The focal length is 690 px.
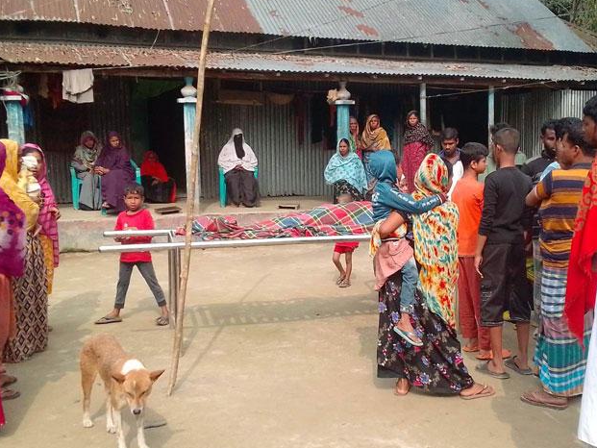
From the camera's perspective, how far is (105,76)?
12.3 m

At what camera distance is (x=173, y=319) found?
19.7 ft

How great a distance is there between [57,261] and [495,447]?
13.2 feet

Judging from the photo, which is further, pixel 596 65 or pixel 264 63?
pixel 596 65

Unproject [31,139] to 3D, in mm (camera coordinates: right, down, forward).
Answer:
(-4910, -1558, 13333)

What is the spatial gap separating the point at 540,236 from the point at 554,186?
14.3 inches

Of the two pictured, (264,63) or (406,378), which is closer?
(406,378)

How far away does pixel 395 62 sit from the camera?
13.1 m

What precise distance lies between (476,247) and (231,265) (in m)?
4.37

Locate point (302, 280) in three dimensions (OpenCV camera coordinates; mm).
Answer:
(52, 626, 7710)

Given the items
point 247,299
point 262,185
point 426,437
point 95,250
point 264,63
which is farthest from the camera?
point 262,185

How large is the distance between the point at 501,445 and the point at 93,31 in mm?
11073

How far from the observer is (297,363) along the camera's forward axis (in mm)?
5022

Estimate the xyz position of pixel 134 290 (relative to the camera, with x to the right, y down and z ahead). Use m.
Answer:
(-1.71, 0.70, 7.46)

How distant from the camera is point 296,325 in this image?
5992 millimetres

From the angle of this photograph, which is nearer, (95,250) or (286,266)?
(286,266)

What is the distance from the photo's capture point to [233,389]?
4573 mm

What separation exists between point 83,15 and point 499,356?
1032 cm

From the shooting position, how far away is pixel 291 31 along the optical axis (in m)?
13.2

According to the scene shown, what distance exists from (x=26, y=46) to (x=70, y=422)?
30.1ft

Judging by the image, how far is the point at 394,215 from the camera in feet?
13.8

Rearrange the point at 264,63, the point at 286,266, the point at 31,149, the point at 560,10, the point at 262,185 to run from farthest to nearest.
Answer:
1. the point at 560,10
2. the point at 262,185
3. the point at 264,63
4. the point at 286,266
5. the point at 31,149

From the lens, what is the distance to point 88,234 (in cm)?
1020
